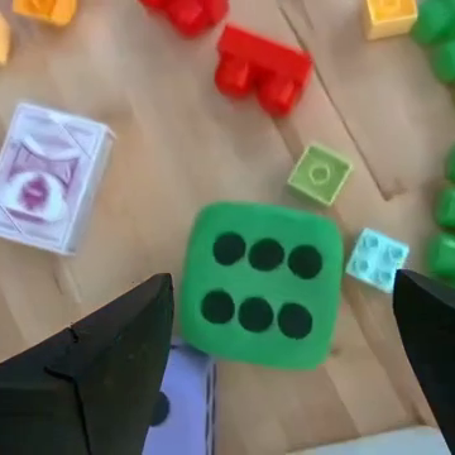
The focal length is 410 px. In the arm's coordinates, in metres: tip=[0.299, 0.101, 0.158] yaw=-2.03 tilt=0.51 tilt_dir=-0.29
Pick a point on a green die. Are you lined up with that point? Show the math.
Green die: at (262, 285)
Going straight down, the gripper lands at: (293, 289)
Error right in the picture ≈ -0.016 m
Error up in the picture ≈ 0.002 m
Picture right, in the arm's axes = (cos(yaw), sin(yaw)) = (cos(-2.03), sin(-2.03)) = (-0.443, -0.896)
Picture up, in the arm's axes = (-sin(yaw), cos(yaw)) = (0.896, -0.443)
Move = error right × picture right + error up × picture up = -0.016 × (-0.443, -0.896) + 0.002 × (0.896, -0.443) = (0.009, 0.013) m
Target = tip + move = (0.299, 0.101) + (0.009, 0.013) = (0.308, 0.114) m
Distance to move = √(0.009² + 0.013²) = 0.016 m
Lined up (within 0.02 m)? 0.016 < 0.02, so yes
